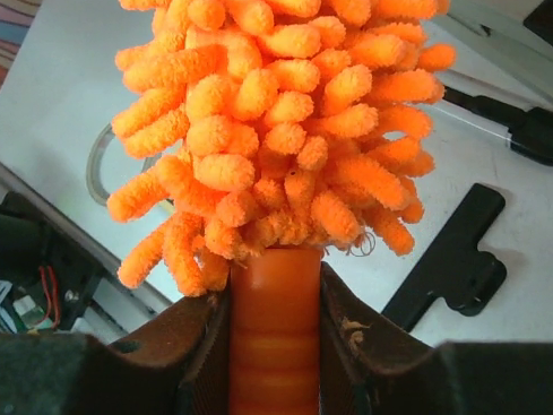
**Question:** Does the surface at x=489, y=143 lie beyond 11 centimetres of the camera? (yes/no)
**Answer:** yes

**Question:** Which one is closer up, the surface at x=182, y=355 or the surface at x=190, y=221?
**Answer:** The surface at x=182, y=355 is closest.

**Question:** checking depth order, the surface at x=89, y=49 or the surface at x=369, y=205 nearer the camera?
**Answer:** The surface at x=369, y=205 sits closer.

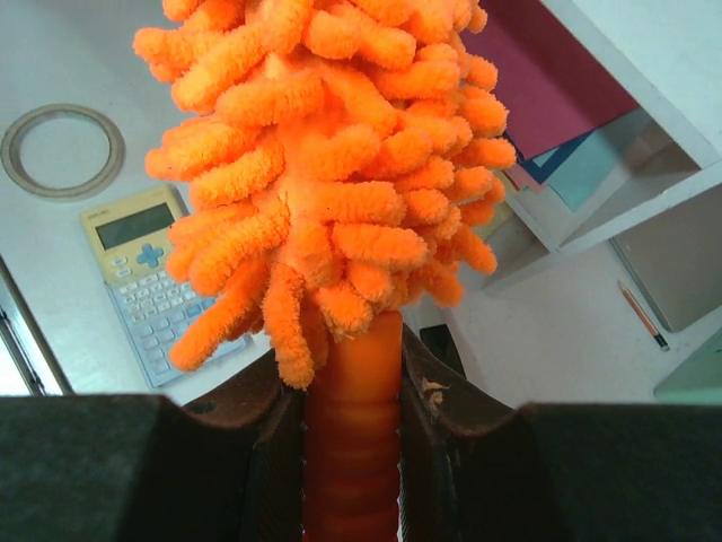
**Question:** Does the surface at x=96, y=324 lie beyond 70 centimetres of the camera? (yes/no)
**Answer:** no

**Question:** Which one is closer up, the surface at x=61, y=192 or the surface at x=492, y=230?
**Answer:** The surface at x=61, y=192 is closest.

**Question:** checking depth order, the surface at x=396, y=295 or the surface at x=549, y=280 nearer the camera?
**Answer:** The surface at x=396, y=295 sits closer.

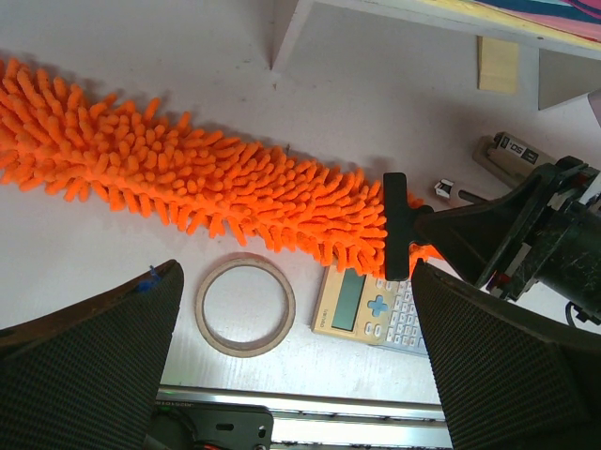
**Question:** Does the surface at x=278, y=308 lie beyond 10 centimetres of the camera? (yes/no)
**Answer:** yes

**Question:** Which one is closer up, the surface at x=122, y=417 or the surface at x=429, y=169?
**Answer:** The surface at x=122, y=417 is closest.

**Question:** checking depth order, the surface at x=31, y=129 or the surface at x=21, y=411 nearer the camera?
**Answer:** The surface at x=21, y=411 sits closer.

